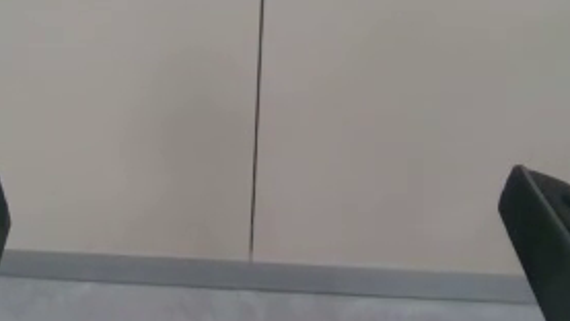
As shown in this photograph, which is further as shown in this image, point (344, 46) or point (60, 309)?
point (60, 309)

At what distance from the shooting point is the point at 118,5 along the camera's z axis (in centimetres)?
68.5

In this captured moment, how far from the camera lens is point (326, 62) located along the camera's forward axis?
0.737 metres

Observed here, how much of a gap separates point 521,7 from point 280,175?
31.7cm

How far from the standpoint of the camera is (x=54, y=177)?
816 mm

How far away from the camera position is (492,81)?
0.755 meters

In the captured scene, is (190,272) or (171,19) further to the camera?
(190,272)

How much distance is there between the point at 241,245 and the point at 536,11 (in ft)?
1.468

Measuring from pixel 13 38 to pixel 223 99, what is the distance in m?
0.235

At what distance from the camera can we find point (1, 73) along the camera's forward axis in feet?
2.378

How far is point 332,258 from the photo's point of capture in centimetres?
92.5

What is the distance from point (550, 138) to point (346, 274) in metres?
0.356

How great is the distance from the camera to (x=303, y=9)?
2.288ft

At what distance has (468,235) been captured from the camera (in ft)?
2.952

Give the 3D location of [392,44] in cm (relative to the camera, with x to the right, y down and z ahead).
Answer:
(10.8, -11.8, 72.5)

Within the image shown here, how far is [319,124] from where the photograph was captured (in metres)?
0.786

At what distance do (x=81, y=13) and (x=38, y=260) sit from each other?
43.8 centimetres

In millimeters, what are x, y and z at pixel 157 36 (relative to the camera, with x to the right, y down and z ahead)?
(-135, -130, 708)

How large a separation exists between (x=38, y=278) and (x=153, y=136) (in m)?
0.375

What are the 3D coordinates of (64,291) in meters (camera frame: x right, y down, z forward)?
(-0.337, 0.199, 0.986)
